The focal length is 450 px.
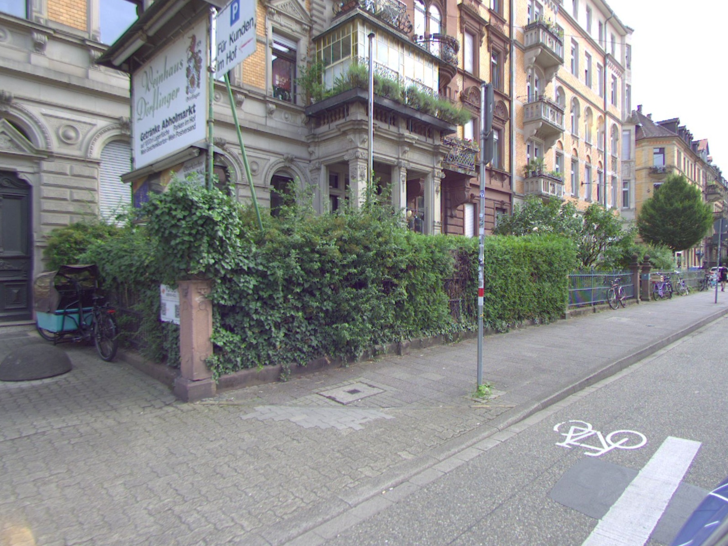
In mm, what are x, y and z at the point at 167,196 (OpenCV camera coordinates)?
(-2014, -751, 4624)

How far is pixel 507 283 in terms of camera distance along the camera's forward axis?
9920 mm

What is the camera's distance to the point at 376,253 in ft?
22.6

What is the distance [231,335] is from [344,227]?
7.18ft

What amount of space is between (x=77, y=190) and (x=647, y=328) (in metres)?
12.9

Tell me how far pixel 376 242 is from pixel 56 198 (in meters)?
6.87

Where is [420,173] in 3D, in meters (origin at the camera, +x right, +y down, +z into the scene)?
(1.91, -3.28, 15.51)

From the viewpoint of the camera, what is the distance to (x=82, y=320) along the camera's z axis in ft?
22.9

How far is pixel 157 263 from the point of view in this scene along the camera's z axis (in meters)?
4.74

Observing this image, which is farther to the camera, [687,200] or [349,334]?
[687,200]

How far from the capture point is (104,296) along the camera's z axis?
652cm

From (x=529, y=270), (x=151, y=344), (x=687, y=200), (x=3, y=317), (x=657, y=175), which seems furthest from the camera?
(x=657, y=175)

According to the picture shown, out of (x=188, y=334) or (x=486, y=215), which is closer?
(x=188, y=334)

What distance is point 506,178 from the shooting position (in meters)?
22.5

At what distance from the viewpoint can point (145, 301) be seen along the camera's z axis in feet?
19.0

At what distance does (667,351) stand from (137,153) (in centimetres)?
992

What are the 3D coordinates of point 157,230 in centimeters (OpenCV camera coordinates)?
(-216, -43, 473)

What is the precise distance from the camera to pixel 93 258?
7.18 m

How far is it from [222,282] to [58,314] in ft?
11.2

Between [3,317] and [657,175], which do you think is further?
[657,175]

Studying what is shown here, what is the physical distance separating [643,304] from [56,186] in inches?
708

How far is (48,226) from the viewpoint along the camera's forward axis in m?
9.01

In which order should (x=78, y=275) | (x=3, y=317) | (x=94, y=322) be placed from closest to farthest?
(x=94, y=322)
(x=78, y=275)
(x=3, y=317)
